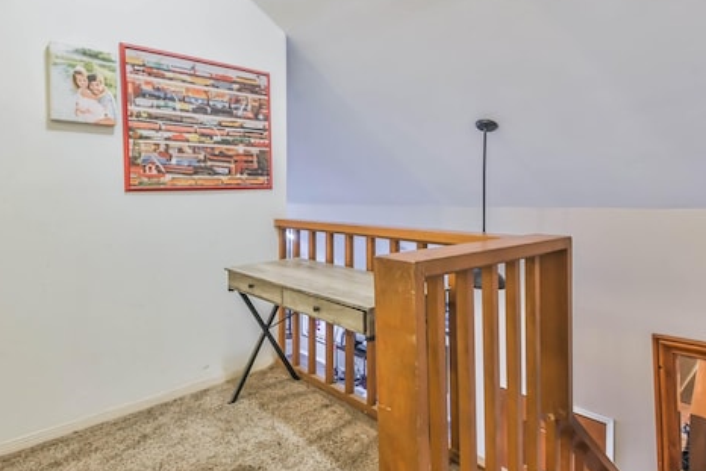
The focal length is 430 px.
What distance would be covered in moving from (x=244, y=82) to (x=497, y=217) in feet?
6.62

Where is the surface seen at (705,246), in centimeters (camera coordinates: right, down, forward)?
(196, 4, 269)

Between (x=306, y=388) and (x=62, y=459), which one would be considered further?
(x=306, y=388)

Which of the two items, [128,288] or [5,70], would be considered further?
[128,288]

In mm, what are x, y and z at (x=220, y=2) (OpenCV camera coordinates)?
(-715, -1255, 2177)

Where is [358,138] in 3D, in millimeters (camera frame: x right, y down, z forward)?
(25, -698, 3070)

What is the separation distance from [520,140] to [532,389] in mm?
1565

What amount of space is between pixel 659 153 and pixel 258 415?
2307 millimetres

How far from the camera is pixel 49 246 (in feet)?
5.70

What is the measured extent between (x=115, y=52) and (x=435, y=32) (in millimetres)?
1531

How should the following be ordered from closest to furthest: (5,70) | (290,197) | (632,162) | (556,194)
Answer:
1. (5,70)
2. (632,162)
3. (556,194)
4. (290,197)

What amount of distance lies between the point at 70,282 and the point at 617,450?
11.3ft

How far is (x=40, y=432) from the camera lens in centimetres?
178

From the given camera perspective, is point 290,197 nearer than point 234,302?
No

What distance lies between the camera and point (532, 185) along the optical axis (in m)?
2.85

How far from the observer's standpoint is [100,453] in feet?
5.70

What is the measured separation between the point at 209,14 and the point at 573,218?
8.43 ft

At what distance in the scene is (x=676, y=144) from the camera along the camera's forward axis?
7.14ft

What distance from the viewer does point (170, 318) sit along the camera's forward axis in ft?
7.03

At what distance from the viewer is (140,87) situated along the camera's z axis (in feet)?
6.28

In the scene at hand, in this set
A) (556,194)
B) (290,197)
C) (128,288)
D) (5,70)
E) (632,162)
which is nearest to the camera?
(5,70)

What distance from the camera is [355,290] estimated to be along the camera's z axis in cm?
163

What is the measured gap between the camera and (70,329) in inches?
72.1
